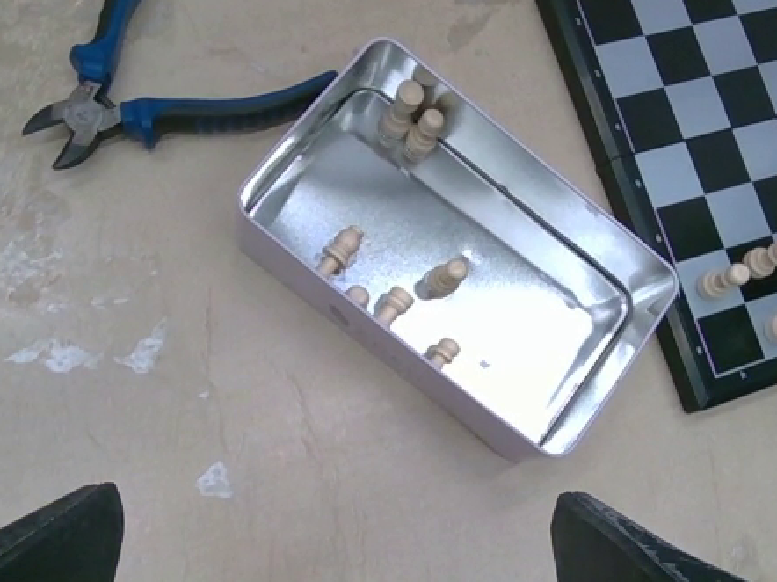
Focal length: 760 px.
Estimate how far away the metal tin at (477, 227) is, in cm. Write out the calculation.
Real span ≈ 12.4 cm
Edges: (376, 356), (534, 155)
Span in the image = √((534 - 376)² + (356 - 155)²) = 256 px
Depth = focal length × real span / span in the image = 760 × 12.4 / 256 = 36.8 cm
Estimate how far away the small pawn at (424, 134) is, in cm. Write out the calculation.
Real span ≈ 3.1 cm
Edges: (411, 161), (437, 109)
Span in the image = √((437 - 411)² + (161 - 109)²) = 58 px
Depth = focal length × real span / span in the image = 760 × 3.1 / 58 = 40.6 cm
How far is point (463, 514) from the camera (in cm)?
38.2
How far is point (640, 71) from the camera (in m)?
0.419
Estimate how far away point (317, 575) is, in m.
0.365
